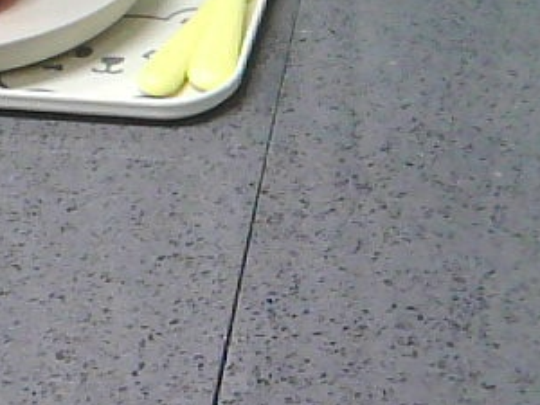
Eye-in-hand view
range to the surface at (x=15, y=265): 13.4 in
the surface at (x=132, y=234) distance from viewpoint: 13.9 in
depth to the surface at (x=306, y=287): 13.0 in
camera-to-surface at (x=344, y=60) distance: 17.9 in
